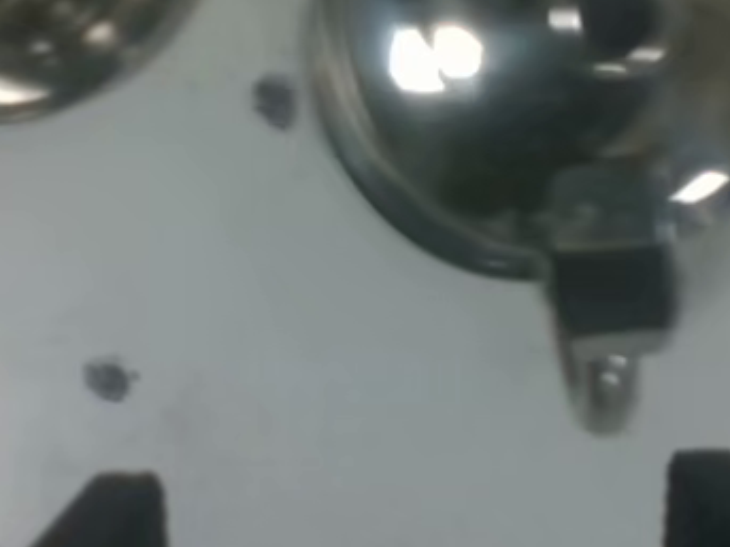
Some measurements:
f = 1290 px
lens-to-point at (30, 290) distance (cm): 29.2
the point at (345, 247) depth (cm): 29.3
3D dist the point at (707, 347) to the point at (30, 290) (cm): 15.3
camera depth of the point at (333, 303) (cm): 29.4
dist the point at (245, 118) to the point at (135, 441) (cm): 7.7
the point at (1, 67) observed depth (cm): 27.2
measured distance the point at (345, 247) to the point at (333, 303) (cm): 1.3
